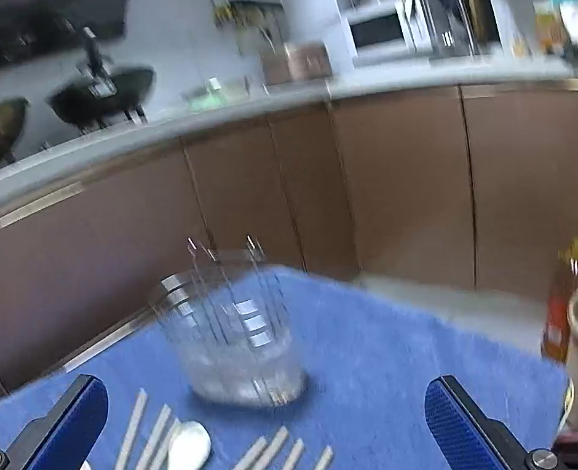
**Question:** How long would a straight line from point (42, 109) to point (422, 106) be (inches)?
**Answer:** I'd say 47.0 inches.

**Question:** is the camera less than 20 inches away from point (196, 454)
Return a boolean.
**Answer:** True

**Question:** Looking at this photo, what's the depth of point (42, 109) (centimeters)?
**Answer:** The depth is 101.2 centimeters.

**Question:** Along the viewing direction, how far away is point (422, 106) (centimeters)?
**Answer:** It's roughly 101.8 centimeters from the lens.

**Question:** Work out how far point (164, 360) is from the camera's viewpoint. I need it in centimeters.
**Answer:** Around 51.2 centimeters.

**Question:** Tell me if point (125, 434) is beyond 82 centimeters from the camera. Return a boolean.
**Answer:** False

